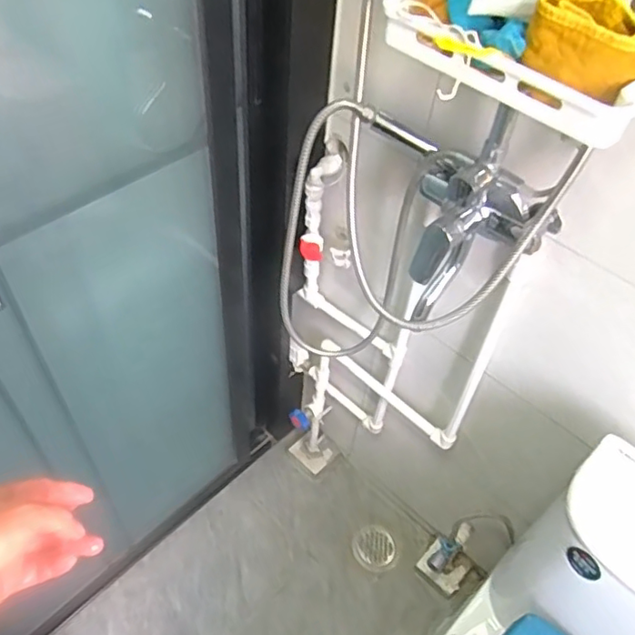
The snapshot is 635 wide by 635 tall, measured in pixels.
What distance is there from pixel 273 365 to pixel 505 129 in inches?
33.07

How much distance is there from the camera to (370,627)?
134.2 cm

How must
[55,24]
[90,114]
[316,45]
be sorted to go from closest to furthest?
[316,45] < [55,24] < [90,114]

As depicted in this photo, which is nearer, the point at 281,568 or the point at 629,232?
the point at 629,232

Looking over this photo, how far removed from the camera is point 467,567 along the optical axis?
4.616 feet

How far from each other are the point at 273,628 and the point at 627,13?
1288 mm

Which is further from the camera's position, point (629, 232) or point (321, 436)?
point (321, 436)

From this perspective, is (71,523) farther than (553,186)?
No

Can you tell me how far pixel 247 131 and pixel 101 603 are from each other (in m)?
1.095

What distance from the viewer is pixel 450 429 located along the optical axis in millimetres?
1114

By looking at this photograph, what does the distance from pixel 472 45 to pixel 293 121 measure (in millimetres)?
539

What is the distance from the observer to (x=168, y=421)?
128.4 centimetres

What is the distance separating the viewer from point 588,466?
30.86 inches

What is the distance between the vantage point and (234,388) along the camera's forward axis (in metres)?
1.374

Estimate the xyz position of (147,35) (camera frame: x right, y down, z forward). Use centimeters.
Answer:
(-30.8, -51.1, 109.9)

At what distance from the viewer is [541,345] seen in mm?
901

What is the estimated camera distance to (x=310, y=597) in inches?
54.17

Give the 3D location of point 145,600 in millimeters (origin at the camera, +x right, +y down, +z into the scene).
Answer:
(-397, 653, 1338)

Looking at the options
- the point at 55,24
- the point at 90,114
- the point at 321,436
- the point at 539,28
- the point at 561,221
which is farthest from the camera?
the point at 321,436

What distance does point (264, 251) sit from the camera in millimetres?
1177

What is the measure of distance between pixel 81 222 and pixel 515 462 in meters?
0.917

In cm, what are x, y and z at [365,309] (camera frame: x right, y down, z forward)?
(9.3, -1.4, 115.9)

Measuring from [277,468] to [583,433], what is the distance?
32.84 inches
